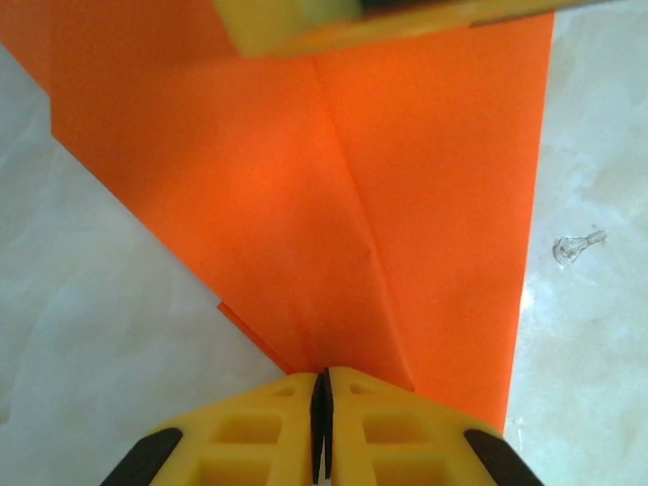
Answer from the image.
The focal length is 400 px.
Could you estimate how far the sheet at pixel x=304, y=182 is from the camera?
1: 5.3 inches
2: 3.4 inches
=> 2
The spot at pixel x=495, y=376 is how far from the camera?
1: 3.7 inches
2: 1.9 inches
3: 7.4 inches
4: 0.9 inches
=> 1
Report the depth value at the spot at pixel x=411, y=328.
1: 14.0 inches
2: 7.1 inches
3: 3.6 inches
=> 3
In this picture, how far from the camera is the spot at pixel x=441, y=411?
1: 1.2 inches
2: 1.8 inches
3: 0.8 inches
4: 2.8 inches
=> 4
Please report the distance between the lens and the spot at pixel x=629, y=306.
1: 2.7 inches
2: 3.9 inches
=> 2
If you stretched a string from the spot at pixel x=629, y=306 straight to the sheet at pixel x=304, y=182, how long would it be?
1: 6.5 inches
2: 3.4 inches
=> 2
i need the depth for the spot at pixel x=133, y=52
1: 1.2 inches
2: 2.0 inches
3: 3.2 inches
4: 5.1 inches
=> 3
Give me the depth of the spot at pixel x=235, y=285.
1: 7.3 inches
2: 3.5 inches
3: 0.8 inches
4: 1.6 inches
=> 2
